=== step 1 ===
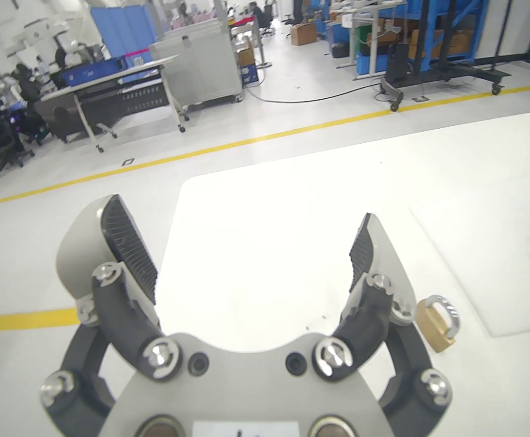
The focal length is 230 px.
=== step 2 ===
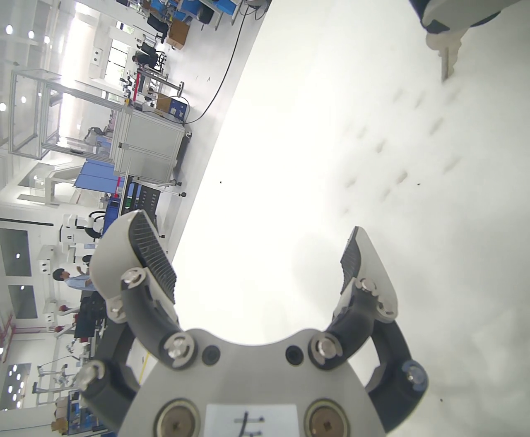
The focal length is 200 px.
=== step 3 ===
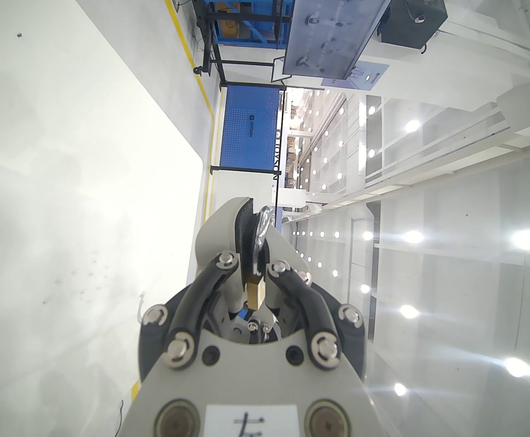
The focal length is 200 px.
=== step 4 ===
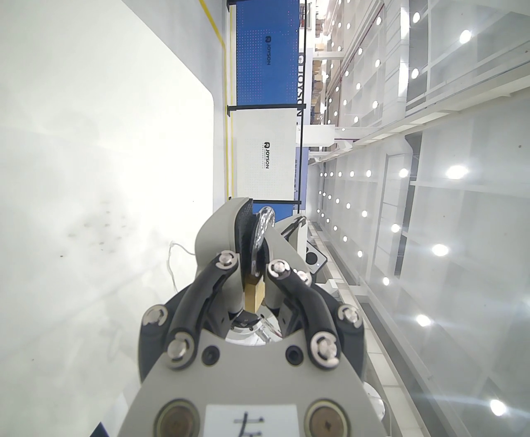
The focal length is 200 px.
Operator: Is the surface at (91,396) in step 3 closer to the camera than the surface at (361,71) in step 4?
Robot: Yes.
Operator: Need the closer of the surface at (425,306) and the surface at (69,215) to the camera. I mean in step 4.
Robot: The surface at (69,215).
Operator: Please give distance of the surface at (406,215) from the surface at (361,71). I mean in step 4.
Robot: Roughly 512 cm.
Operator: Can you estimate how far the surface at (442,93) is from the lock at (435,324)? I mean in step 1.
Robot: Roughly 263 cm.
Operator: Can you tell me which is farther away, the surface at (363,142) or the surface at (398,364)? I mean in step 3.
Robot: The surface at (363,142).
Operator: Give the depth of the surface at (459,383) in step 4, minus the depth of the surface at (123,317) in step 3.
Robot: 347 cm.
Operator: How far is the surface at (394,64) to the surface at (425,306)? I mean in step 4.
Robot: Roughly 665 cm.
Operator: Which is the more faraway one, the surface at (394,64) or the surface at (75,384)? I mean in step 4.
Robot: The surface at (394,64).
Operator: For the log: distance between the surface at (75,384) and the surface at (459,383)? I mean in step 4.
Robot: Roughly 685 cm.
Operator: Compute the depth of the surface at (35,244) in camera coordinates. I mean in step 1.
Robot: Roughly 161 cm.
